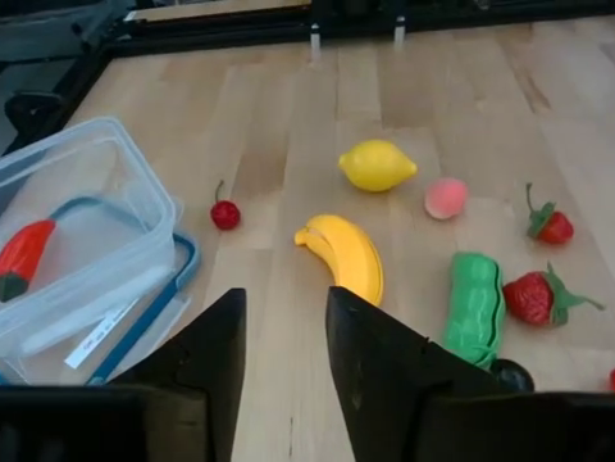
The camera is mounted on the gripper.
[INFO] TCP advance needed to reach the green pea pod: 133 millimetres.
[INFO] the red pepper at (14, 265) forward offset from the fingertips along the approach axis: 199 millimetres.
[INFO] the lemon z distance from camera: 338 millimetres.
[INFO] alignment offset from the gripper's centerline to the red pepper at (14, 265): 196 millimetres to the left, 77 millimetres down.
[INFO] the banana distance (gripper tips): 199 millimetres.
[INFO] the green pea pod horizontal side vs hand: Right.
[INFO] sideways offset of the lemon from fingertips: 89 millimetres to the right.
